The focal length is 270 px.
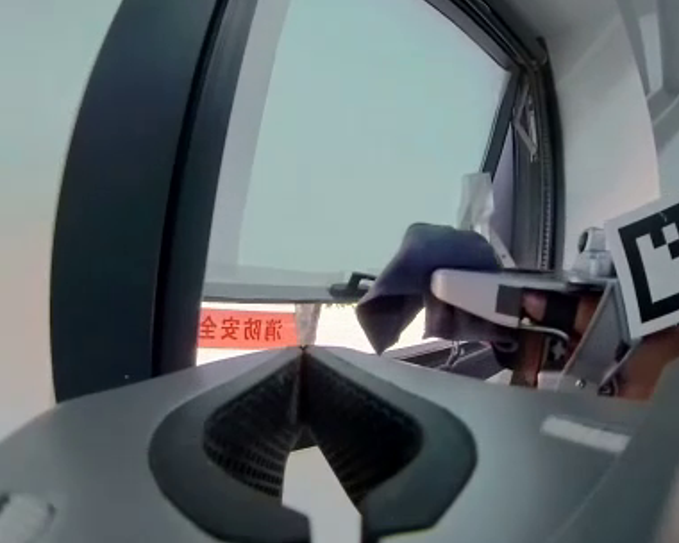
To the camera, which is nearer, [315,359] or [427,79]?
[315,359]

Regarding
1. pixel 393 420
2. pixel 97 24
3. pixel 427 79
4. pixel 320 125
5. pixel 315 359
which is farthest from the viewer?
pixel 427 79

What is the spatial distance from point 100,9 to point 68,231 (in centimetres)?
26.4

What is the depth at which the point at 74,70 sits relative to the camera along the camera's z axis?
153 mm

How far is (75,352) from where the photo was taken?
0.139m

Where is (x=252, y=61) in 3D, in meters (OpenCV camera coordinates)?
(-0.142, -0.355, 0.355)

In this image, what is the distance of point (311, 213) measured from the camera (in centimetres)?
56.5

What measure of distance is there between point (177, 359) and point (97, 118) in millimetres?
195

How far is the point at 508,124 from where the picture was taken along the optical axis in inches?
27.21

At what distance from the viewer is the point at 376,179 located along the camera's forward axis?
0.604 meters

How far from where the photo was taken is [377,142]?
0.561 meters

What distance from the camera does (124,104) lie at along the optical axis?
0.408 feet

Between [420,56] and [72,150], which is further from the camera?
[420,56]

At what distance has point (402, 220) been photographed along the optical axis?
27.74 inches

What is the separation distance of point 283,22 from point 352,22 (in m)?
0.154

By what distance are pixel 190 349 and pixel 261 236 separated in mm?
358

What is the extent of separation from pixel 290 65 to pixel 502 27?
0.547m

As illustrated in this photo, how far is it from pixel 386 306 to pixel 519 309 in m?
0.099

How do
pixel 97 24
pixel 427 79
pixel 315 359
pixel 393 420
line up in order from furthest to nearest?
pixel 427 79 > pixel 97 24 > pixel 315 359 > pixel 393 420

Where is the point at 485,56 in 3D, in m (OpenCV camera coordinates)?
(0.453, -0.603, 0.595)

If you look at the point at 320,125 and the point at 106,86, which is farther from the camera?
the point at 320,125

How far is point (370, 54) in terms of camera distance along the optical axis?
45.2 centimetres

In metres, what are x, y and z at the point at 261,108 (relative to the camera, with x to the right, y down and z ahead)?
(-0.135, -0.289, 0.408)
